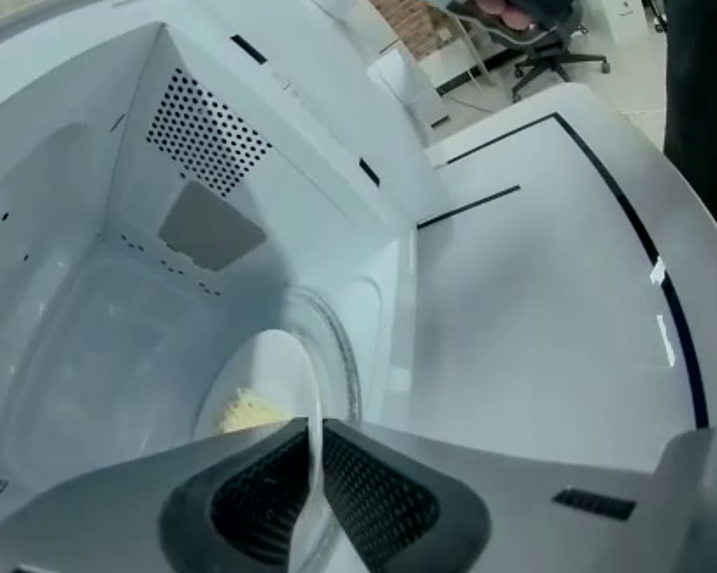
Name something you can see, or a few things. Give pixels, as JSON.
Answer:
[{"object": "plate", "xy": [274, 374]}]

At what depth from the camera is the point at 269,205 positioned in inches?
6.49

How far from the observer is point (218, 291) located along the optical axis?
0.920ft

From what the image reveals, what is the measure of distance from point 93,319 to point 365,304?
0.281m

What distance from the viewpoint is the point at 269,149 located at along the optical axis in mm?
129

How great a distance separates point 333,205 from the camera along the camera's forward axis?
162 mm

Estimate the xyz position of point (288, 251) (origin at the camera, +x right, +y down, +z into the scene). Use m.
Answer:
(-0.055, -0.028, 0.205)

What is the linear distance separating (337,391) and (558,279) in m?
0.144

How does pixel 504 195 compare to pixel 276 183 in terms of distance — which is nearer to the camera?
pixel 276 183

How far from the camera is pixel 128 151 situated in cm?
12.3

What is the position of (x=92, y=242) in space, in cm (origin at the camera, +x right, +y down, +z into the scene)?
(-28.1, -5.0, 19.6)

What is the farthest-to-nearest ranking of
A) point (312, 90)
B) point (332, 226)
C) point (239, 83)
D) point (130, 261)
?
point (130, 261), point (332, 226), point (312, 90), point (239, 83)

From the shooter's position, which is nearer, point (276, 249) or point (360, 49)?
point (360, 49)

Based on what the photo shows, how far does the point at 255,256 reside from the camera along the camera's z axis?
0.705 feet

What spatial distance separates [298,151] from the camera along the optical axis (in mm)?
131

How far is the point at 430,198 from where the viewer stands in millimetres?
200

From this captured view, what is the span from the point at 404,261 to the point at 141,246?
0.840ft

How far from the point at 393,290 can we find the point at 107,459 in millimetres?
325
